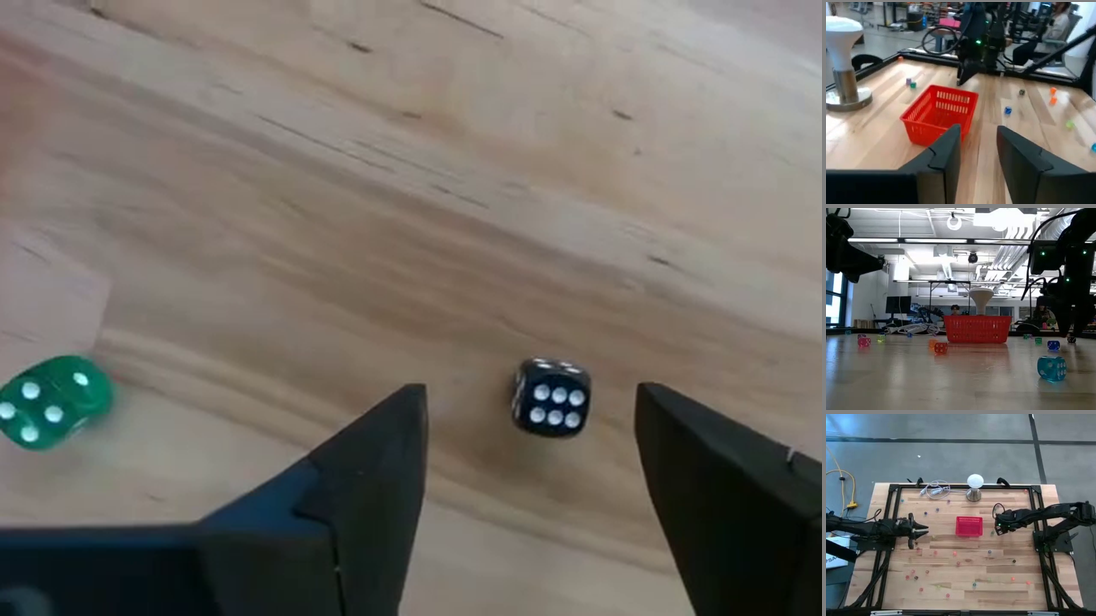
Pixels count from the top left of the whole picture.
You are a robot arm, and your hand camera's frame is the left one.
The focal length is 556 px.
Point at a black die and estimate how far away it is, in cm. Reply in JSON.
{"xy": [552, 398], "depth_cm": 11.2}
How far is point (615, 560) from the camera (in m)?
0.126
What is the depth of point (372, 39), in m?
0.111
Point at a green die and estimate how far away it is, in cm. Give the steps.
Position in the image: (48, 404)
Opposite edges: (31, 366), (72, 433)
Size in pixels = √((72 − 31)² + (433 − 366)²) = 79 px
True size ≈ 1.5 cm
Depth = focal length × true size / size in pixels = 556 × 1.5 / 79 = 10.6 cm
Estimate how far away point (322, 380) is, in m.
0.117
